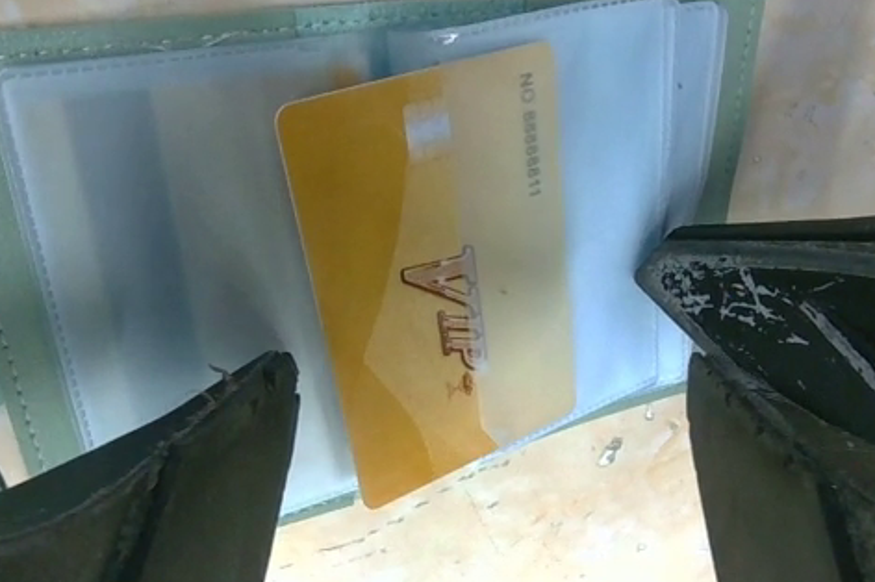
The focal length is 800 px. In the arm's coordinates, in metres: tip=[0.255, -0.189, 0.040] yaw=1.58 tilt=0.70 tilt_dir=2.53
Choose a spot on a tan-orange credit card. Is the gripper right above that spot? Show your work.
Tan-orange credit card: at (419, 152)
Spot straight below the gripper: (460, 347)
Gap right in the picture ≈ -0.010 m
Gap up in the picture ≈ 0.040 m
Picture right, in the arm's axes = (cos(yaw), sin(yaw)) = (cos(1.58), sin(1.58)) = (-0.009, 1.000)
Picture up, in the arm's axes = (-sin(yaw), cos(yaw)) = (-1.000, -0.009)
Move = gap right * picture right + gap up * picture up = -0.010 * (-0.009, 1.000) + 0.040 * (-1.000, -0.009) = (-0.040, -0.010) m
Target = tip + move = (0.255, -0.189) + (-0.040, -0.010) = (0.215, -0.199) m
Length of the move = sqrt((-0.040)^2 + (-0.010)^2) = 0.041 m
Lined up (within 0.02 m)? 0.041 >= 0.02, so no
